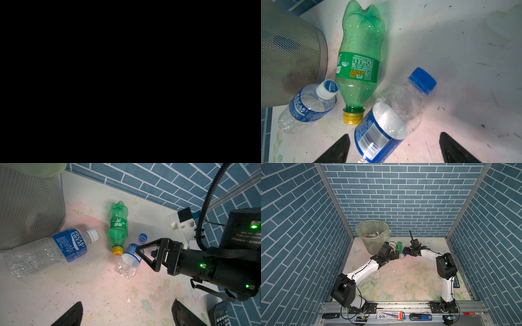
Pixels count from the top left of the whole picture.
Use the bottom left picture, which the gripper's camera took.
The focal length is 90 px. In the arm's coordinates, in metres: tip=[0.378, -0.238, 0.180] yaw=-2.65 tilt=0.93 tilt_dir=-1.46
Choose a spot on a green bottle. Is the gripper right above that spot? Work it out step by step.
Green bottle: at (117, 226)
Where the gripper would land: (96, 296)
Offset right in the image ~ 0.029 m
Offset up in the image ~ 0.169 m
Image right, in the arm's axes = (cos(yaw), sin(yaw)) = (cos(-2.65), sin(-2.65)) = (-0.882, -0.472)
Image up, in the arm's axes = (-sin(yaw), cos(yaw)) = (0.472, -0.882)
Move = offset right * image right + offset up * image up = 0.029 * (-0.882, -0.472) + 0.169 * (0.472, -0.882) = (0.054, -0.163) m
Goal = tip + move = (0.378, -0.238) + (0.054, -0.163) = (0.432, -0.401) m
Length of the move = sqrt(0.054**2 + (-0.163)**2) = 0.172 m
Lined up (within 0.02 m)? 0.172 >= 0.02, so no
